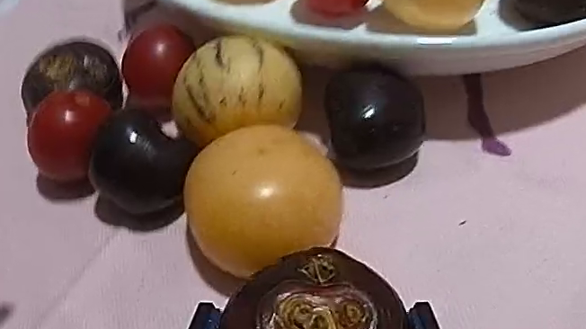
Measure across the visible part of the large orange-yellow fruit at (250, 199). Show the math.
Physical span ≈ 4.1 cm
Opposite edges: (187, 223), (334, 168)
Apparent span = √((334 − 187)² + (223 − 168)²) = 157 px
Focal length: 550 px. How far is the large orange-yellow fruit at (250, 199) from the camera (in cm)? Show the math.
Depth = focal length × physical span / apparent span = 550 × 4.1 / 157 = 14.4 cm
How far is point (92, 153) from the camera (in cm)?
15.6
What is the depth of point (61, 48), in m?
0.193
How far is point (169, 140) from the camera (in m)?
0.157
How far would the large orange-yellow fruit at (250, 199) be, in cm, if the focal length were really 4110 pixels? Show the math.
Depth = focal length × physical span / apparent span = 4110 × 4.1 / 157 = 107.3 cm
